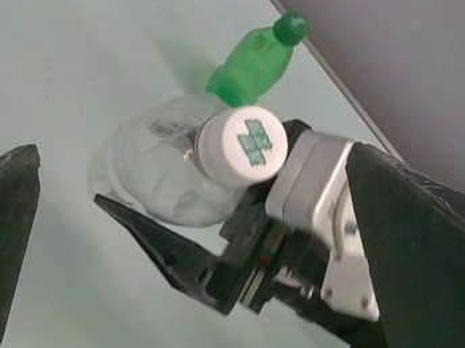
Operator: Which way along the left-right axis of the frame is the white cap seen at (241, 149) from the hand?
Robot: right
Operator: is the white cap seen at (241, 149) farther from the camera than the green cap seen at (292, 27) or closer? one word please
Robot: closer
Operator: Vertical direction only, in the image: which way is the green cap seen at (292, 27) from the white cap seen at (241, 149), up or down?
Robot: up
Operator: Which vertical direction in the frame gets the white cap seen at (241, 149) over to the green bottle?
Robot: up
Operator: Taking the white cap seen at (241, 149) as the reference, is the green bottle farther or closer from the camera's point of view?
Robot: farther
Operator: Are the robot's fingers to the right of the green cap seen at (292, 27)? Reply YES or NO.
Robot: NO
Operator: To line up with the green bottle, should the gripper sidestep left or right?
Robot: right
